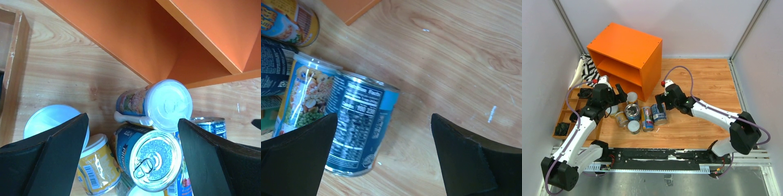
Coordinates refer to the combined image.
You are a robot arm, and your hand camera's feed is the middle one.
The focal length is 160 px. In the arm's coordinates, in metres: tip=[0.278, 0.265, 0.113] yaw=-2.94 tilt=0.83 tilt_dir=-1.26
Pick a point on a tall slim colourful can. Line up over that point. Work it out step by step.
Tall slim colourful can: at (306, 94)
Going straight down, the gripper lands at: (388, 112)
Error right in the picture ≈ -0.102 m
Error up in the picture ≈ 0.021 m
Picture right, in the arm's axes = (cos(yaw), sin(yaw)) = (cos(-2.94), sin(-2.94)) = (-0.980, -0.200)
Picture up, in the arm's axes = (-sin(yaw), cos(yaw)) = (0.200, -0.980)
Move = error right * picture right + error up * picture up = -0.102 * (-0.980, -0.200) + 0.021 * (0.200, -0.980) = (0.104, 0.000) m
Goal = tip + move = (0.278, 0.265) + (0.104, 0.000) = (0.382, 0.265) m
Length of the move = sqrt(0.104^2 + 0.000^2) = 0.104 m
Lined up before moving (within 0.02 m)? 0.104 >= 0.02, so no
